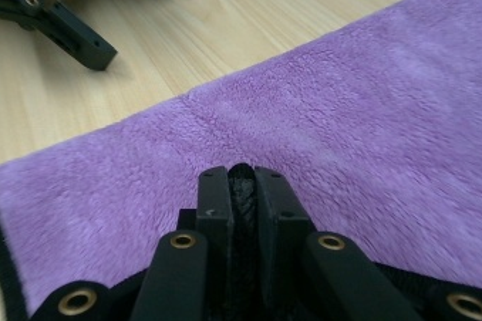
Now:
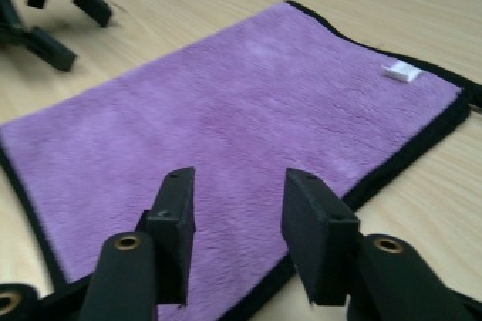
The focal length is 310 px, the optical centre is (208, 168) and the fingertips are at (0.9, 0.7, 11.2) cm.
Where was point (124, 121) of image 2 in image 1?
[185, 172]
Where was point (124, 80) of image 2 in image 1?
[191, 99]
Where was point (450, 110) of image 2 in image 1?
out of view
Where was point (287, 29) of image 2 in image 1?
[465, 28]
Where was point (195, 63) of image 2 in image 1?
[307, 81]
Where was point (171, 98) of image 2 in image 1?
[267, 139]
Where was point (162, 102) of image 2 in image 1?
[252, 145]
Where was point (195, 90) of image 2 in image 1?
[309, 135]
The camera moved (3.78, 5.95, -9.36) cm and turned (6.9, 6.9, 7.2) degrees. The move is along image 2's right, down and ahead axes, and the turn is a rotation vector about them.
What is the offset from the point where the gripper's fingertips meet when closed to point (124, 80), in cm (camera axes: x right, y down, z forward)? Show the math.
Match in image 1: (191, 99)
Lens distortion: small
Corrected for the turn = (191, 99) rotated by (-6.9, -6.9, -7.2) degrees = (148, 142)
Shift in y = 142 - 80 = 62 px
Pixels from centre = 142 - 168 = -26 px
Depth = (focal length * move down - pixels from centre * move ahead) / shift = (310 * 5.95 - (-26) * (-9.36)) / 62 = (1844.5 - 243.36) / 62 = 1601.14 / 62 = 25.8 cm
Right of the camera = (x - centre x) * depth / focal length = (124 - 208) * 25.8 / 310 = -7.0 cm
Down from the camera = (y - centre y) * depth / focal length = (80 - 168) * 25.8 / 310 = -7.3 cm
Offset = (right, down, depth) - fingertips = (-7.0, -7.3, 25.8) - (0.9, 0.7, 11.2) = (-7.9, -8.0, 14.6) cm
Between the fingers? no
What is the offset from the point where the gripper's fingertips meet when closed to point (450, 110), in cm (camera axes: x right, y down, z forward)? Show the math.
Match in image 1: out of view, so can't triangulate
Depth by eye ≈ 21.8 cm
Right of the camera ≈ 17.2 cm
Down from the camera ≈ -4.2 cm
Offset = (right, down, depth) - fingertips = (17.2, -4.2, 21.8) - (0.9, 0.7, 11.2) = (16.3, -4.9, 10.6) cm
Between the fingers? no
